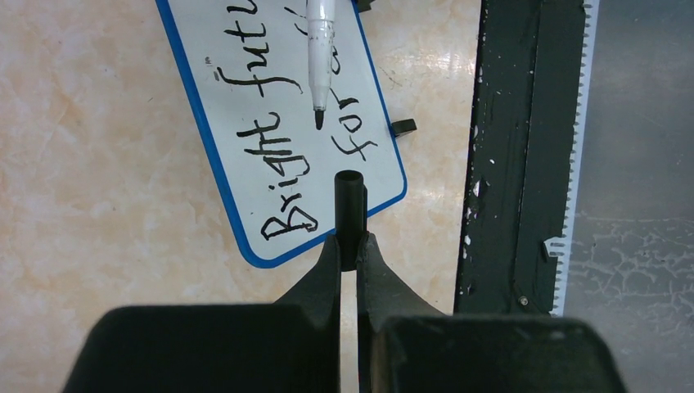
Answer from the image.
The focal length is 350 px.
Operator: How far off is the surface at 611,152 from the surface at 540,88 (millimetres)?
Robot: 114 millimetres
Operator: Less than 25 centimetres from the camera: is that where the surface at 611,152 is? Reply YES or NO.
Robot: NO
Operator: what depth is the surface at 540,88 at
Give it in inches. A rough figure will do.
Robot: 16 inches
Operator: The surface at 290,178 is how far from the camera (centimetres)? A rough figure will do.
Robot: 26 centimetres
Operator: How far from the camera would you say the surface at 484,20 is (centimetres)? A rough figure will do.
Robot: 40 centimetres
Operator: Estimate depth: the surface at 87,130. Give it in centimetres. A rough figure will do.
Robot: 39 centimetres
